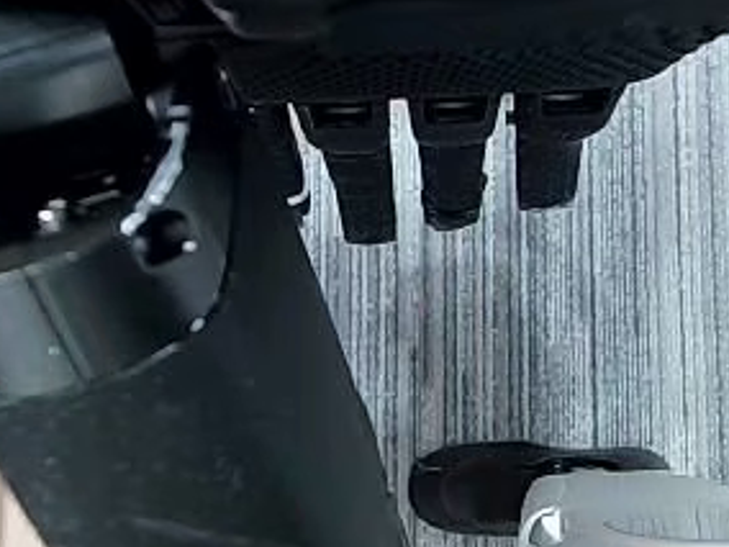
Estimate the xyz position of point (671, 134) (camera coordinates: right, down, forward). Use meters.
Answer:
(0.230, -0.104, 0.581)

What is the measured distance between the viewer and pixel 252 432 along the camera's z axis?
71 mm

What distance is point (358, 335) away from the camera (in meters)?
0.630

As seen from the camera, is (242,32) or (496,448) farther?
(496,448)

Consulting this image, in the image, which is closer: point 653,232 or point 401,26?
point 401,26

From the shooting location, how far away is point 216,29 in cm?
6.5

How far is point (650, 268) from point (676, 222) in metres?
0.039

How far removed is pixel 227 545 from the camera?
0.077 metres

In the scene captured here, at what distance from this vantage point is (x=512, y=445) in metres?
0.574

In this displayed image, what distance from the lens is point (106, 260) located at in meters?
0.061

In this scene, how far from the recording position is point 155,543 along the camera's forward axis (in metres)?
0.076

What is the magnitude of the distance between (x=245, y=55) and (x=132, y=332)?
0.026m

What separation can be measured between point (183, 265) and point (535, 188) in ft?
0.295

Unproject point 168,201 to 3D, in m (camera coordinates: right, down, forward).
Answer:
(-0.016, -0.006, 0.063)

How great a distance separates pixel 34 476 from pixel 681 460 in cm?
55.7

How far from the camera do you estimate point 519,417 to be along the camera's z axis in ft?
1.919

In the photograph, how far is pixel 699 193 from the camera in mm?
569

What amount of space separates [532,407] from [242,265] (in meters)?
0.543

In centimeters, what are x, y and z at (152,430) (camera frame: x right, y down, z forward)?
(-1.9, 1.4, 6.9)
